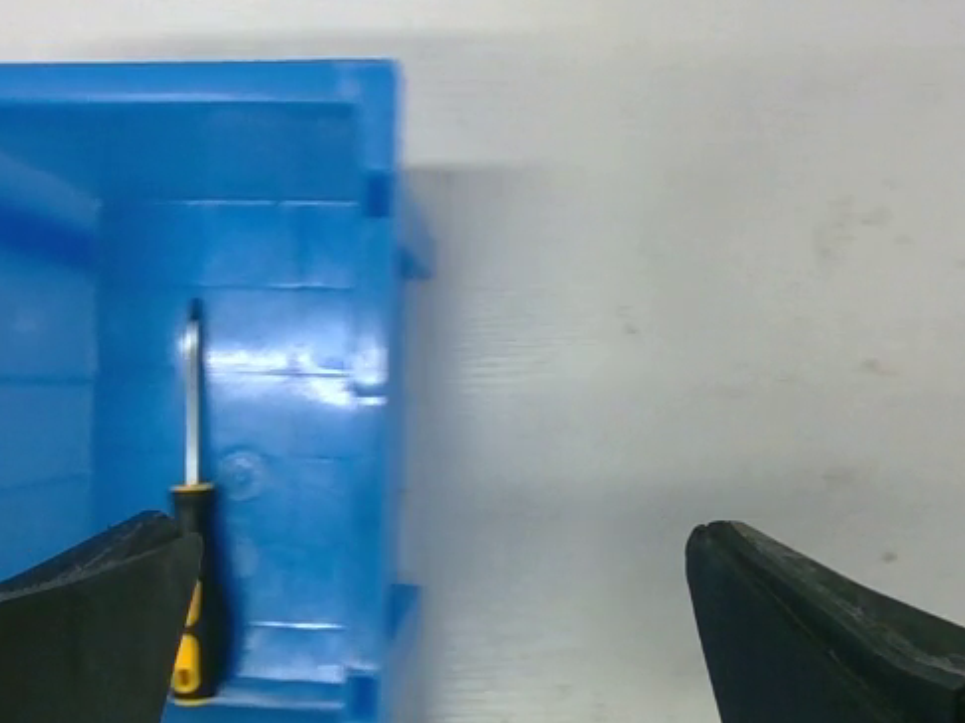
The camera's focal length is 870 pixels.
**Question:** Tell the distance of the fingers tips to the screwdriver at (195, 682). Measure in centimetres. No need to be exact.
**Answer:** about 22 cm

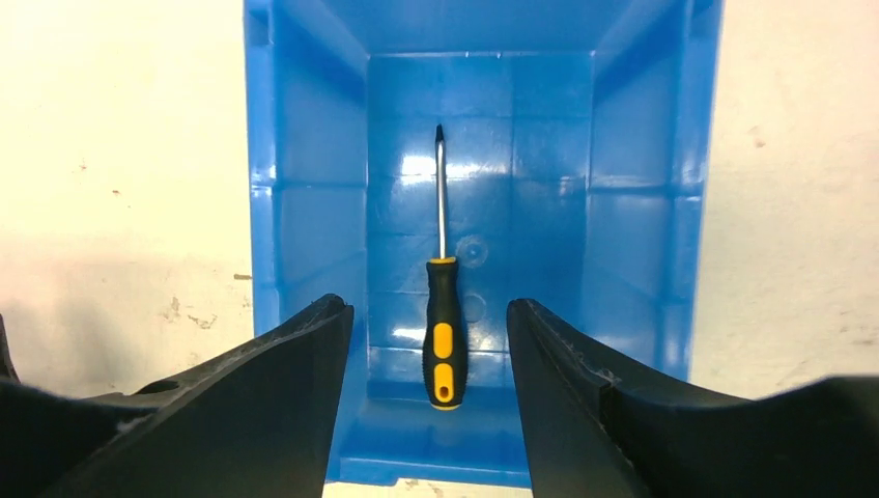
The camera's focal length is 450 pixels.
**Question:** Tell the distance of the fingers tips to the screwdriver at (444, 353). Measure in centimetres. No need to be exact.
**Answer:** about 10 cm

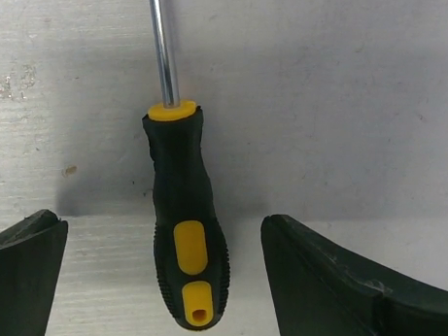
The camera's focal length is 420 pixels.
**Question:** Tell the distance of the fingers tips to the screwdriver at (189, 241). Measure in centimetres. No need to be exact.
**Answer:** about 2 cm

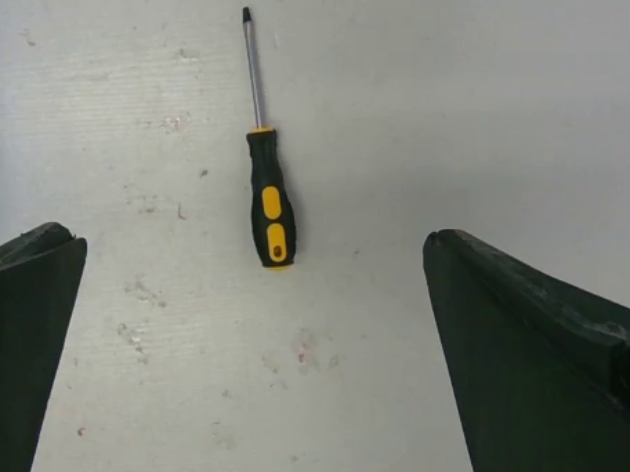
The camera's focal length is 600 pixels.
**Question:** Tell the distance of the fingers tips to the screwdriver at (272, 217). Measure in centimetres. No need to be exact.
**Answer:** about 20 cm

